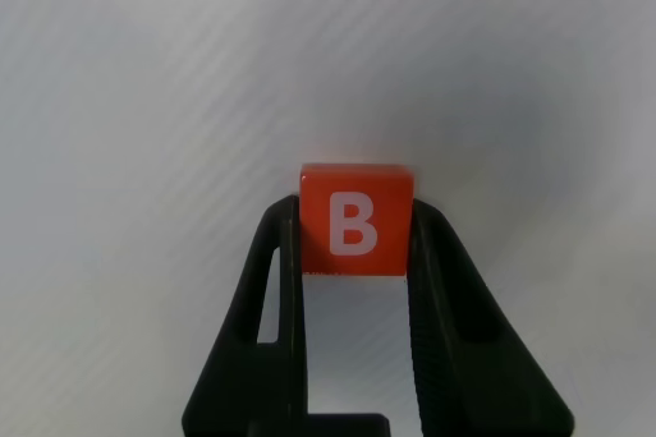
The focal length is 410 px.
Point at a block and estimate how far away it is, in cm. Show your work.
Pixel: (354, 196)
Endpoints: (301, 218), (410, 220)
Apparent span = sqrt((410 - 301)**2 + (220 - 218)**2) = 109 px
Physical span ~ 3.0 cm
Distance = focal length * physical span / apparent span = 410 * 3.0 / 109 = 11.3 cm
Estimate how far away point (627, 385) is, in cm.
14.8
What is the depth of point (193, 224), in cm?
12.9
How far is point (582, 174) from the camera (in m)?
0.121
